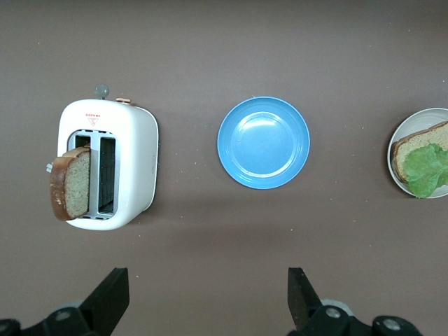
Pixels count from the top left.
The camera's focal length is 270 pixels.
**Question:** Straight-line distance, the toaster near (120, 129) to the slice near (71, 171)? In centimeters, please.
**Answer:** 10.0 cm

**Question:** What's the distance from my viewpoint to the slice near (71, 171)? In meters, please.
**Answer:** 0.393 m

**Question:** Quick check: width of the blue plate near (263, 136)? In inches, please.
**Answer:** 7.7 in

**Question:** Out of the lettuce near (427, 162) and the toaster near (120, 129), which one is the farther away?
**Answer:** the lettuce

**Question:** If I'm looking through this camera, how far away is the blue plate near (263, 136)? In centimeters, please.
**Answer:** 59.6 cm

